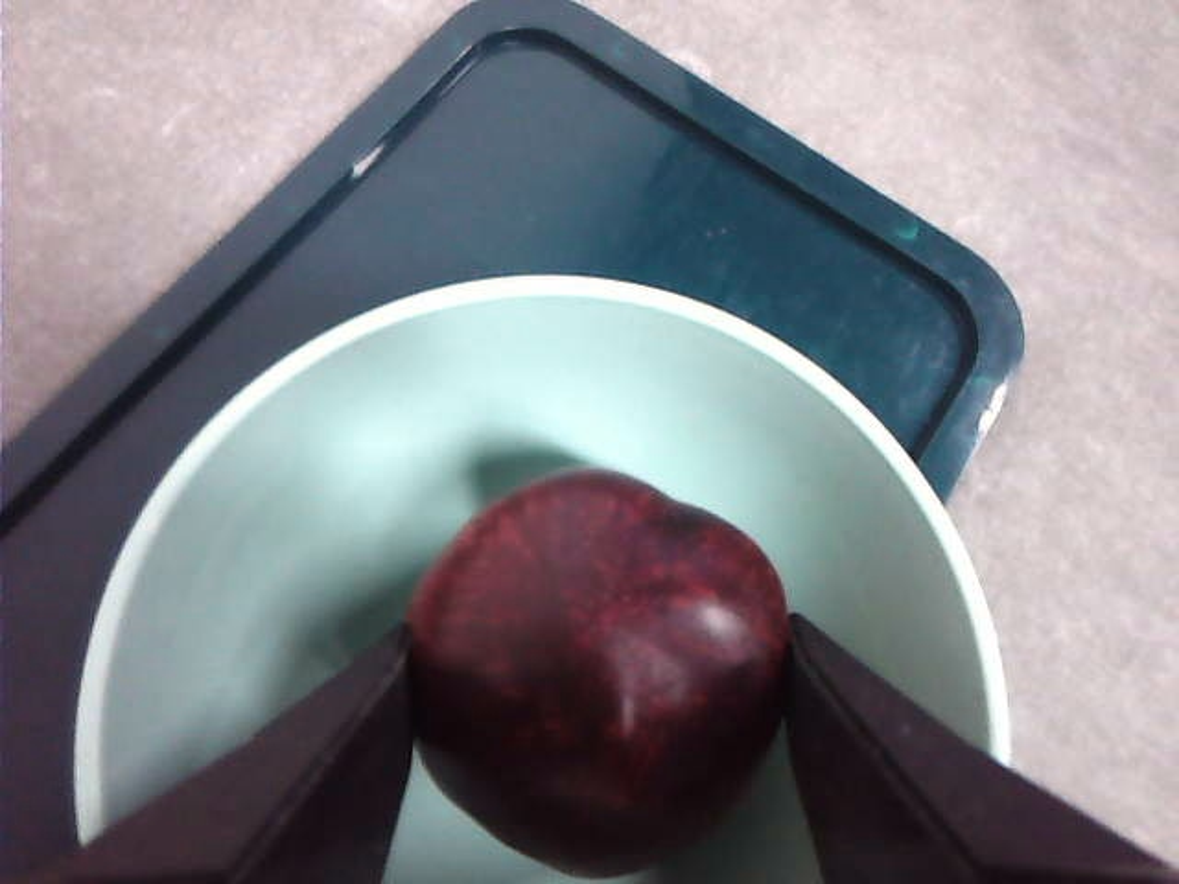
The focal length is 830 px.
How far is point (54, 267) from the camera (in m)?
0.186
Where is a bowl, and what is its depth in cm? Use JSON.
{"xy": [280, 547], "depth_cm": 13.7}
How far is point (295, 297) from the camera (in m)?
0.188
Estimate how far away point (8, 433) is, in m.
0.173
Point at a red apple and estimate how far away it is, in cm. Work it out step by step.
Position in the image: (599, 625)
Edges: (420, 585), (761, 755)
Span in the image = √((761 − 420)² + (755 − 585)²) = 381 px
Physical span ≈ 5.0 cm
Depth = focal length × physical span ÷ span in the image = 830 × 5.0 ÷ 381 = 10.9 cm
